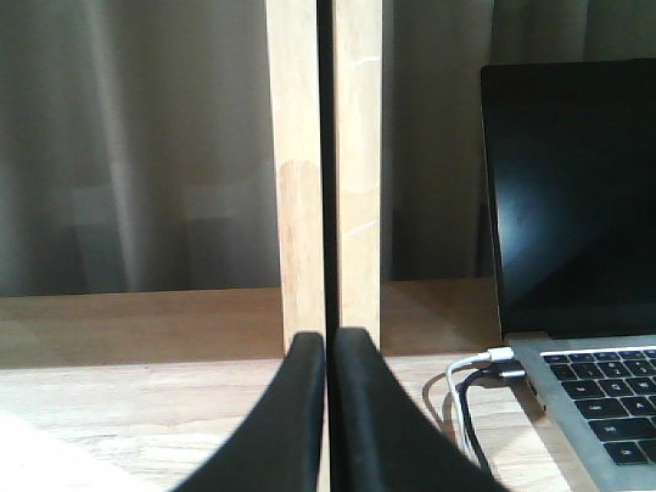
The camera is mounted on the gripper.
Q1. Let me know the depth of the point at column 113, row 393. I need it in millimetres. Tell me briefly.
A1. The camera sees the point at column 113, row 393 at a depth of 426 millimetres.

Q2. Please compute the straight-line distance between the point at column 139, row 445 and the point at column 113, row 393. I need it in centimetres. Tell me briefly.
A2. The point at column 139, row 445 and the point at column 113, row 393 are 6.4 centimetres apart.

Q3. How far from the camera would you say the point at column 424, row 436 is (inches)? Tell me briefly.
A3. In this image, the depth of the point at column 424, row 436 is roughly 2.9 inches.

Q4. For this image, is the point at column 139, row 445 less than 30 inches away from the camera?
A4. yep

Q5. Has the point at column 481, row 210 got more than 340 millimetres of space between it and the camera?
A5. yep

